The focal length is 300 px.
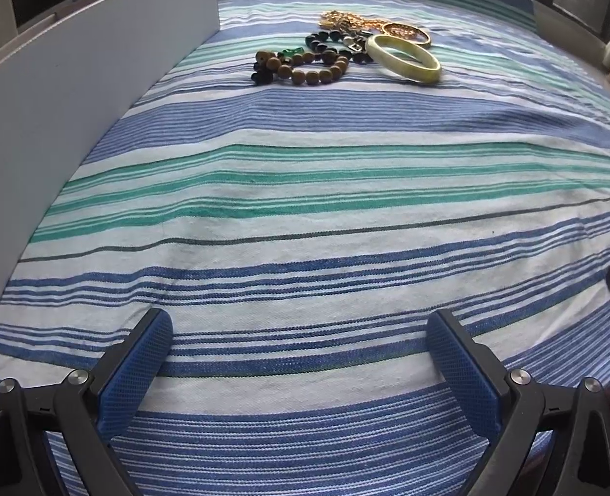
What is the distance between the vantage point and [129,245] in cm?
14.0

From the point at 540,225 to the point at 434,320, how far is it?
11.8 cm

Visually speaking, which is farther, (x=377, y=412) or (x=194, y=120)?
(x=194, y=120)

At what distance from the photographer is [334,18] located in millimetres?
326

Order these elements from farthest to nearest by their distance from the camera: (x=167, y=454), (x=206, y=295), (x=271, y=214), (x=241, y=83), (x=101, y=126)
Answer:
(x=241, y=83) → (x=101, y=126) → (x=271, y=214) → (x=206, y=295) → (x=167, y=454)

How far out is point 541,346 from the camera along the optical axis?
11.3 centimetres

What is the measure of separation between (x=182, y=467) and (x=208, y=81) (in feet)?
0.915

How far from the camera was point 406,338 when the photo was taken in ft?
0.394

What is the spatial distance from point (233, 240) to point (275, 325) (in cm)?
4.7

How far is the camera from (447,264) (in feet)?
0.456

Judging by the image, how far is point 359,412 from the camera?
0.104m

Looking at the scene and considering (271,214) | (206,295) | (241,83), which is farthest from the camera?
(241,83)

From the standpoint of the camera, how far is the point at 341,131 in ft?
0.628

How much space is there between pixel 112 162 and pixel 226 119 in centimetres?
8.8

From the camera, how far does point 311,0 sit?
42.2cm

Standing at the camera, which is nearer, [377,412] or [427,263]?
[377,412]

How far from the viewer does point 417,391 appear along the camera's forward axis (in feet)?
0.352

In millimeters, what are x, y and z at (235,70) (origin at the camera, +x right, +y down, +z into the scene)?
(-65, -166, 243)

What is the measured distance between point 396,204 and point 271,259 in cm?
7.4

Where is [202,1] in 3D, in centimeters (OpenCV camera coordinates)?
(-12.4, -29.7, 25.9)

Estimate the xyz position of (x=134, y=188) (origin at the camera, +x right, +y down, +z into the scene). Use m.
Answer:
(-0.105, -0.035, 0.163)

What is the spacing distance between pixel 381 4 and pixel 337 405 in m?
0.646
